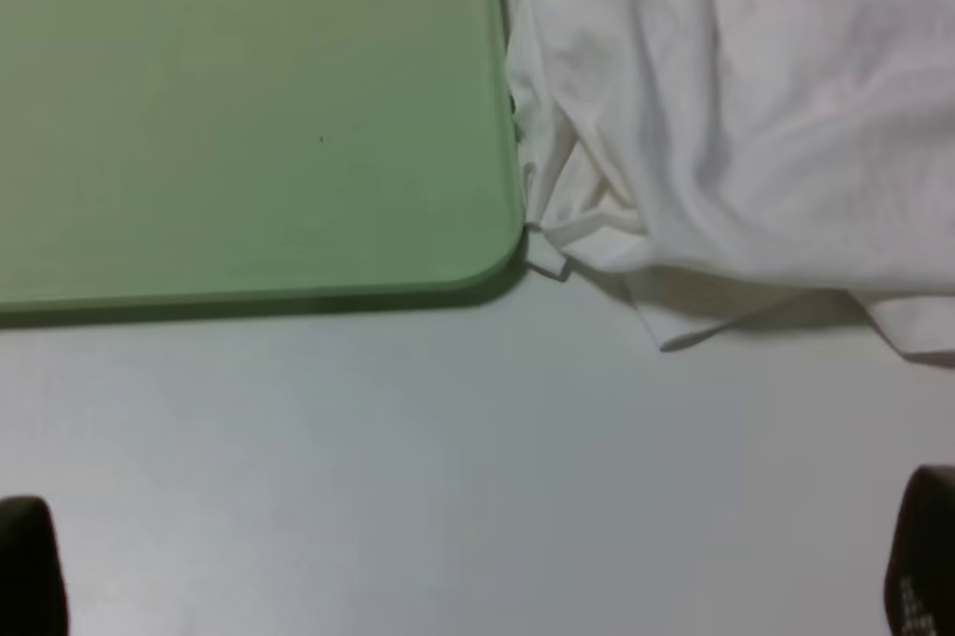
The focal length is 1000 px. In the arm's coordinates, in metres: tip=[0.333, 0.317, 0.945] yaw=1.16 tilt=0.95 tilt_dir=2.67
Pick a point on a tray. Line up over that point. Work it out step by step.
Tray: pixel (211, 111)
Where the gripper would land: below the picture
Error right in the picture ≈ -0.078 m
Error up in the picture ≈ 0.246 m
Picture right, in the arm's axes = (cos(yaw), sin(yaw)) = (cos(1.16), sin(1.16)) = (0.399, 0.917)
Picture up, in the arm's axes = (-sin(yaw), cos(yaw)) = (-0.917, 0.399)
Move = error right × picture right + error up × picture up = -0.078 × (0.399, 0.917) + 0.246 × (-0.917, 0.399) = (-0.257, 0.027) m
Goal = tip + move = (0.333, 0.317) + (-0.257, 0.027) = (0.076, 0.344) m
Distance to move = √((-0.257)² + 0.027²) = 0.258 m
Lined up already (within 0.02 m)? 0.258 ≥ 0.02, so no
